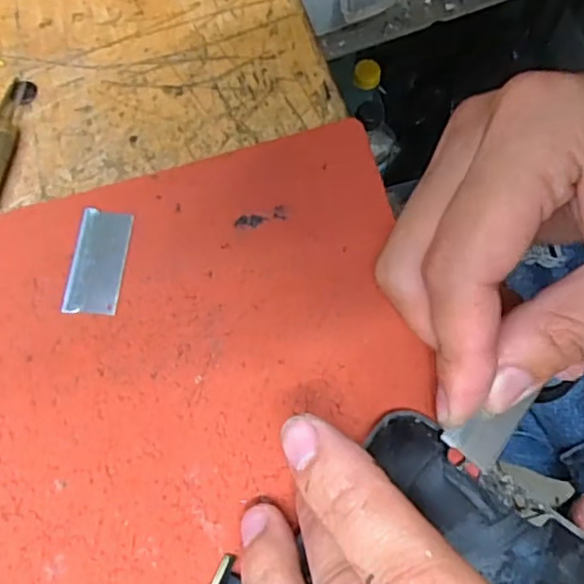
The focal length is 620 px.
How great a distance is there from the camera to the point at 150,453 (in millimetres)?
193

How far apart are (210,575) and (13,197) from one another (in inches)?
6.07

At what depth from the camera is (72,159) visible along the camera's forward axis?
240mm

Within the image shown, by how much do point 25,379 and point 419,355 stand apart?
0.129m

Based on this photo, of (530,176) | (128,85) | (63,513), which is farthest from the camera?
(128,85)

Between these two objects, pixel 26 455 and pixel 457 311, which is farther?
pixel 26 455

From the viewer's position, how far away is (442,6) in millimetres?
479

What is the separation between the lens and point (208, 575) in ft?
0.586

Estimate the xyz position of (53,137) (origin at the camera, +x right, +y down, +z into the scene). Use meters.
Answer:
(-0.093, -0.060, 0.244)

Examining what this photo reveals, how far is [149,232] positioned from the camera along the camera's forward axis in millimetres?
220

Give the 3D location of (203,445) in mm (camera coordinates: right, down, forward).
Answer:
(-28, 48, 193)

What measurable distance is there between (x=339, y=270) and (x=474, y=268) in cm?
5.9

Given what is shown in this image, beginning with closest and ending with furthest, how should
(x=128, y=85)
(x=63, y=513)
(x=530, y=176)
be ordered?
1. (x=530, y=176)
2. (x=63, y=513)
3. (x=128, y=85)

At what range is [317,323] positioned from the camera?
203 mm

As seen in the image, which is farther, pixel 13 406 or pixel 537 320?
pixel 13 406

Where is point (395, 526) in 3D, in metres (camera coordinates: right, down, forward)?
(0.022, 0.049, 0.128)

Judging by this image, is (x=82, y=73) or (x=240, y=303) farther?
(x=82, y=73)

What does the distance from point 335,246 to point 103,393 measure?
91mm

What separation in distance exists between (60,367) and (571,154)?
165 millimetres

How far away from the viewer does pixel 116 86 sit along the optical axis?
250 millimetres

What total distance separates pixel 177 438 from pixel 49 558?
0.051 metres

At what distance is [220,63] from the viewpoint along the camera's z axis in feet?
0.817

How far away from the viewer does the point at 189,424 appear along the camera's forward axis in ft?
0.642
